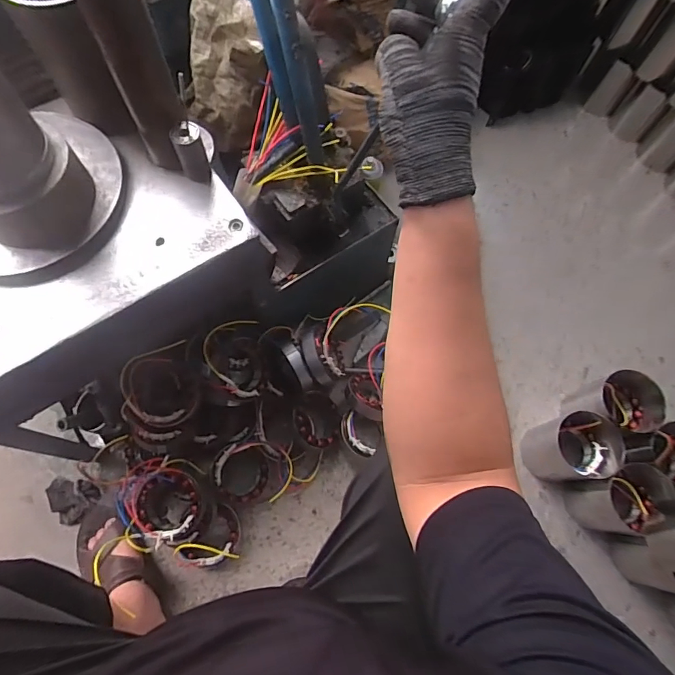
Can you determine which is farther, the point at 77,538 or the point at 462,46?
the point at 77,538

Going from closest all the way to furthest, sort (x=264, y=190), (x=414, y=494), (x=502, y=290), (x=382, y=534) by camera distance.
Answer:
1. (x=414, y=494)
2. (x=382, y=534)
3. (x=264, y=190)
4. (x=502, y=290)

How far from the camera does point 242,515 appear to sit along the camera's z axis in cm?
87.3

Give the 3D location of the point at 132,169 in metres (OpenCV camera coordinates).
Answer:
(-0.291, -0.239, 0.624)

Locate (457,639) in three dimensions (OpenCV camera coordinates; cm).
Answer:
(7.6, 19.3, 28.0)

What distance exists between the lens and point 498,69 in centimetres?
129.0

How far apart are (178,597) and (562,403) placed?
2.881 ft

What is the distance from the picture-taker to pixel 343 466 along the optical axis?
91.3 centimetres

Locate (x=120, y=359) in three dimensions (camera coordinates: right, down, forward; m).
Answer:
(-0.351, 0.036, 0.711)

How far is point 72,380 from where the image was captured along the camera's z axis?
658 mm

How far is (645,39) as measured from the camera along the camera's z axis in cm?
112.1

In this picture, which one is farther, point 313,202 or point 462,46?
point 313,202

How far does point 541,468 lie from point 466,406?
2.194 ft

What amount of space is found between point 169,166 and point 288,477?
59.1 centimetres

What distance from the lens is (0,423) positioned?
23.42 inches

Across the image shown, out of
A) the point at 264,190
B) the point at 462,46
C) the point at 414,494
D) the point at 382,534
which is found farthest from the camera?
the point at 264,190

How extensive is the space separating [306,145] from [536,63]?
94.4cm

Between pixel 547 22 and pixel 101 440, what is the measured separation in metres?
1.534

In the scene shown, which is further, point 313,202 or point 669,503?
point 669,503

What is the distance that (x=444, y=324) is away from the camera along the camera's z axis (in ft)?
1.135

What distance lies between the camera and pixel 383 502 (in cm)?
46.8

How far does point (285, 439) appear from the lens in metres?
0.956

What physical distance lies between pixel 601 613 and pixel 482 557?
2.98 inches
